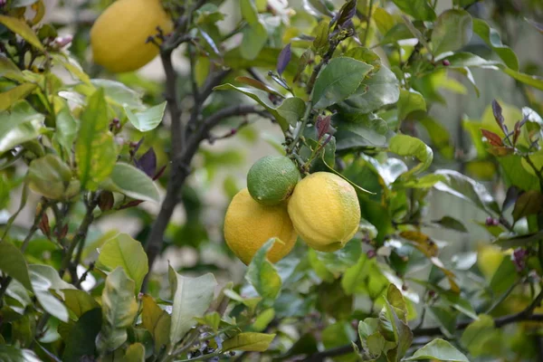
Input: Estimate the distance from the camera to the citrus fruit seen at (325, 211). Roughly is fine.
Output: 86 centimetres
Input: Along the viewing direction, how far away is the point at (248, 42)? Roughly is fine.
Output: 115 centimetres
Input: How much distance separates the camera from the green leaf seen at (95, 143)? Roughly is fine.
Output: 83 centimetres
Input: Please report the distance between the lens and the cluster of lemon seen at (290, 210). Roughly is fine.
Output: 90 centimetres
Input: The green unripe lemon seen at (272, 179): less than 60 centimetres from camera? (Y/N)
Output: N
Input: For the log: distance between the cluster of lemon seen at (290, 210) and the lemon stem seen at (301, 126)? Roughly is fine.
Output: 8 centimetres
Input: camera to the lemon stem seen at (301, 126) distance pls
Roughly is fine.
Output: 91 centimetres
